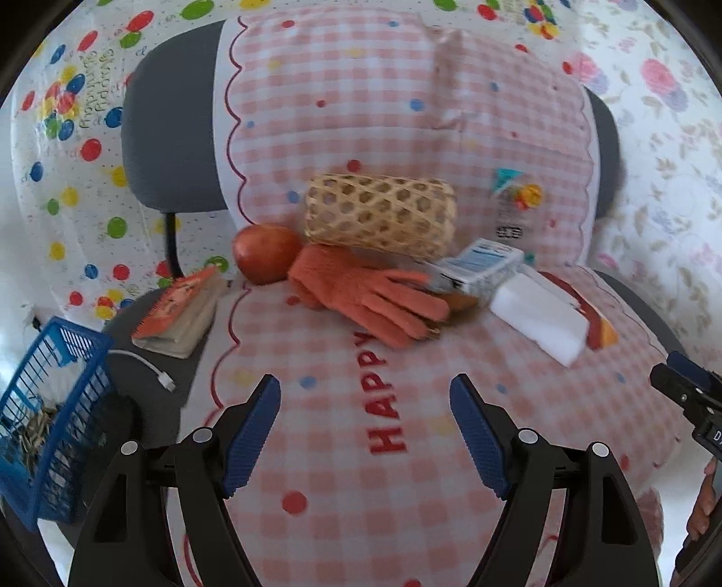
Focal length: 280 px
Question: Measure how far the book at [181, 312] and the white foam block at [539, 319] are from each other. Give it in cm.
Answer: 32.6 centimetres

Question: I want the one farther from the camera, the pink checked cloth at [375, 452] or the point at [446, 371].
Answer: the point at [446, 371]

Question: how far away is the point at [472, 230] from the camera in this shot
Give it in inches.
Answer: 14.0 inches

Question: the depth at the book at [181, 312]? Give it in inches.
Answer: 8.5 inches

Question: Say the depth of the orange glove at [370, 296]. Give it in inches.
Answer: 9.1 inches

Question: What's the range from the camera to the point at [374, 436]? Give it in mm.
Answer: 166 millimetres

